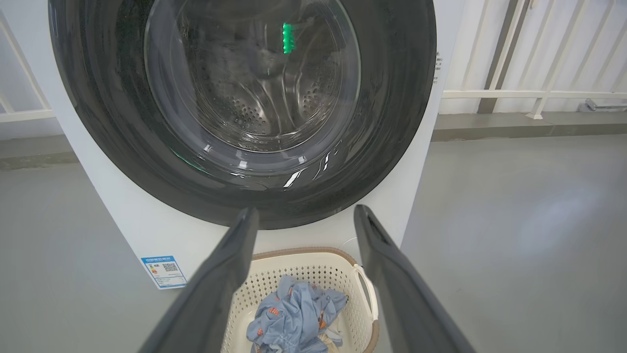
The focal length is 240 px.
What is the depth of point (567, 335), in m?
0.459
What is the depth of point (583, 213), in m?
0.782
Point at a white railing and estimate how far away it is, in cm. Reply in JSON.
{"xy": [539, 92], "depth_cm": 135.4}
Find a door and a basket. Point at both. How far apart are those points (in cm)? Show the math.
Door: at (397, 123), depth ≈ 35.8 cm
Basket: at (303, 271), depth ≈ 51.5 cm
Gap in the image plane ≈ 31.8 cm
Depth gap = 51.5 - 35.8 = 15.7 cm
Straight-line distance = √(gap in the image plane² + depth gap²) = √(31.8² + 15.7²) = 35.5 cm
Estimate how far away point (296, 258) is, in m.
0.500
